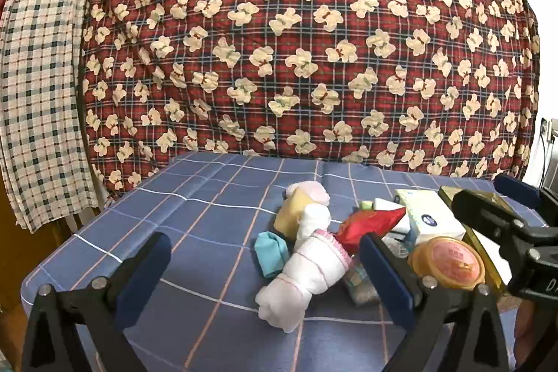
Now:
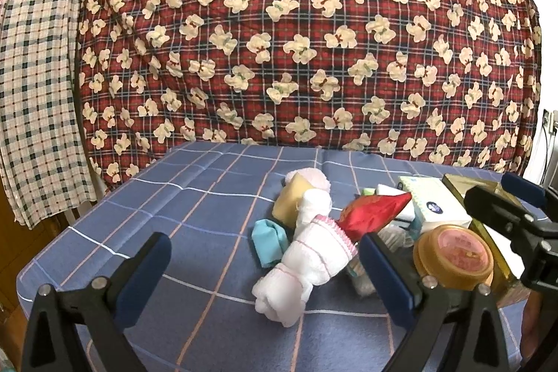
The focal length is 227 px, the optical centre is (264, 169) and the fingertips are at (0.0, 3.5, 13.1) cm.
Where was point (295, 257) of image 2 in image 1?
[296, 268]
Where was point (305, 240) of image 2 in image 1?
[305, 253]
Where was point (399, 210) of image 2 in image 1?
[394, 224]
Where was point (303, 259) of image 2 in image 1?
[303, 269]
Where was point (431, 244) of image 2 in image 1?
[425, 256]
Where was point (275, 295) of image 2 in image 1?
[277, 302]
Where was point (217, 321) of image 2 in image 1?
[222, 326]
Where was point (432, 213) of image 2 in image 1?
[427, 226]
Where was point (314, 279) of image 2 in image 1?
[313, 289]
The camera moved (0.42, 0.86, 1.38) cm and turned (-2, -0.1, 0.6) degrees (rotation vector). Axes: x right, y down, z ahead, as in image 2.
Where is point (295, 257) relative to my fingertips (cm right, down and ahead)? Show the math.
Same point in image 1: (296, 268)
Lens distortion: small
Corrected for the turn = (296, 268) rotated by (2, 0.1, -0.6) degrees = (297, 258)
Parallax in x = 297 - 295 = 2 px, too small to triangulate
Estimated depth ≈ 17.6 cm
Right of the camera ≈ 2.6 cm
Down from the camera ≈ 7.2 cm
From the fingertips = (right, down, depth) - fingertips = (2.6, 7.2, 17.6) - (0.0, 3.5, 13.1) = (2.6, 3.7, 4.5) cm
Would closing now pinch that exact spot? no
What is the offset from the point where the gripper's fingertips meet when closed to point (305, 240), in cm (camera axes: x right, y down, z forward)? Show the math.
Same point in image 1: (305, 253)
Lens distortion: small
Corrected for the turn = (305, 253) rotated by (2, 0.1, -0.6) degrees = (306, 244)
Parallax in y = 244 - 240 = 4 px, too small to triangulate
Estimated depth ≈ 18.0 cm
Right of the camera ≈ 3.4 cm
Down from the camera ≈ 5.9 cm
From the fingertips = (right, down, depth) - fingertips = (3.4, 5.9, 18.0) - (0.0, 3.5, 13.1) = (3.4, 2.4, 4.9) cm
Would closing now pinch that exact spot? no
